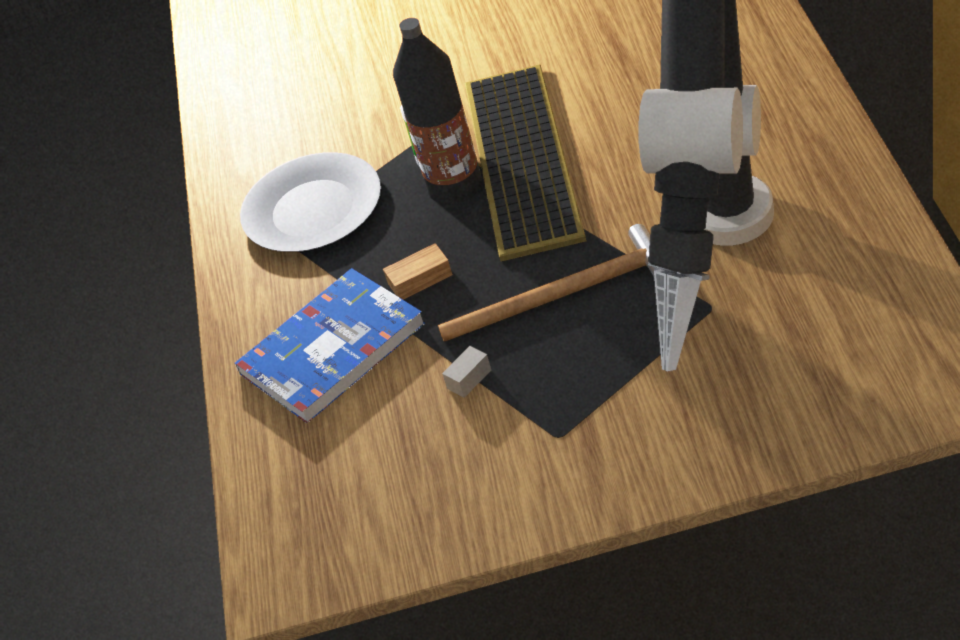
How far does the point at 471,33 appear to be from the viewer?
2776 mm

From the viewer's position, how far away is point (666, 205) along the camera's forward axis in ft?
5.973

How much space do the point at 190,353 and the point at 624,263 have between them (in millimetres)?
1621

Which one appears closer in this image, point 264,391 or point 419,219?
point 264,391

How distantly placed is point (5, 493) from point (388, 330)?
152.2cm

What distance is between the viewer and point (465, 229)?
2.426 m

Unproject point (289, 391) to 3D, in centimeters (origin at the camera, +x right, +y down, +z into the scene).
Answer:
(-26.6, 10.0, 222.9)

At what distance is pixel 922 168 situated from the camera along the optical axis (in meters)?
3.570

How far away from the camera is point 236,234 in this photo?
99.59 inches

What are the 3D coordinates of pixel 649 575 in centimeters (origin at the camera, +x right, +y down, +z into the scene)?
(31.5, 47.5, 297.3)

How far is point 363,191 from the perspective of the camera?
8.267 ft

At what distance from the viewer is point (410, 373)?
88.34 inches

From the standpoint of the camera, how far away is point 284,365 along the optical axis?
7.437ft

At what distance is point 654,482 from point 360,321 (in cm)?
51.9

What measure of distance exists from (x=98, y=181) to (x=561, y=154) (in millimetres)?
2015

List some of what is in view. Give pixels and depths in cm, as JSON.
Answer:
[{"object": "block", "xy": [466, 371], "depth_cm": 217.8}, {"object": "bottle", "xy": [435, 117], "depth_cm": 235.1}]

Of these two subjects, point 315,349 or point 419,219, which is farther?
point 419,219

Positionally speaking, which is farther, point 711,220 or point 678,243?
point 711,220
